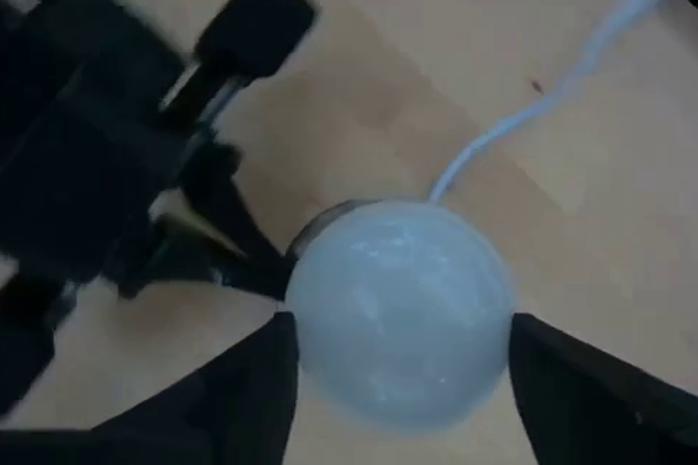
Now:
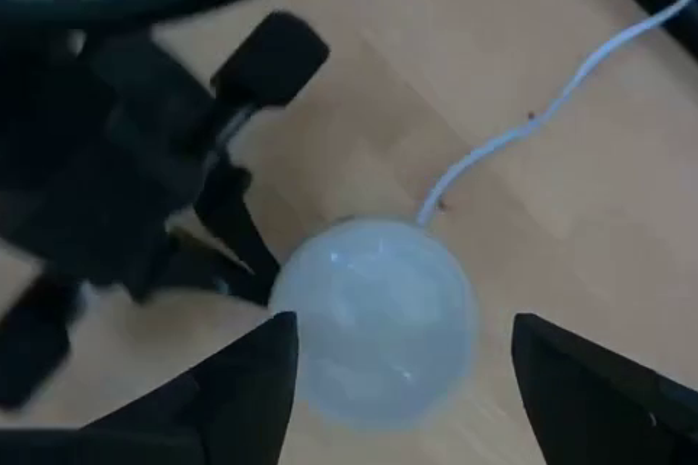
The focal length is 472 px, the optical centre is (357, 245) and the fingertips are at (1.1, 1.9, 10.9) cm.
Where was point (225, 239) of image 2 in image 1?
[216, 225]
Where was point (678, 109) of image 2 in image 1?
out of view
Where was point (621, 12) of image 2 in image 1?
out of view
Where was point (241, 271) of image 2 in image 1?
[235, 259]
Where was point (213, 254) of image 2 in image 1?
[206, 241]
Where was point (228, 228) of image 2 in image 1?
[214, 217]
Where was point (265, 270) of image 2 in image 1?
[264, 258]
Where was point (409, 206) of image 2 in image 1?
[416, 187]
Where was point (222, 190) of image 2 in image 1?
[208, 170]
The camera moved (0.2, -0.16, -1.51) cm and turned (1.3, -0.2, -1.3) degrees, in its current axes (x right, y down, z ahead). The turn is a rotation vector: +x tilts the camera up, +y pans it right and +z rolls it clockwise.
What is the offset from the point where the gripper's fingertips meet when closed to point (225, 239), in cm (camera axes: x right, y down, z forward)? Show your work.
Match in image 1: (216, 225)
Lens distortion: small
Corrected for the turn = (216, 225) rotated by (-1.3, 0.2, 1.3) degrees = (218, 233)
Disparity in x = 218 - 225 = -7 px, too small to triangulate
Estimated depth: about 20.1 cm
Right of the camera = (x - centre x) * depth / focal length = (225 - 357) * 20.1 / 472 = -5.6 cm
Down from the camera = (y - centre y) * depth / focal length = (239 - 245) * 20.1 / 472 = -0.3 cm
Offset = (right, down, depth) - fingertips = (-5.6, -0.3, 20.1) - (1.1, 1.9, 10.9) = (-6.7, -2.2, 9.2) cm
Between the fingers? no
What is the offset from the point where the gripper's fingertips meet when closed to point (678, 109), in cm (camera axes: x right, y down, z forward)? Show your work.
Match in image 1: out of view, so can't triangulate
Estimated depth: about 25.9 cm
Right of the camera: about 17.9 cm
Down from the camera: about -7.6 cm
Offset = (right, down, depth) - fingertips = (17.9, -7.6, 25.9) - (1.1, 1.9, 10.9) = (16.8, -9.5, 15.0) cm
Between the fingers? no
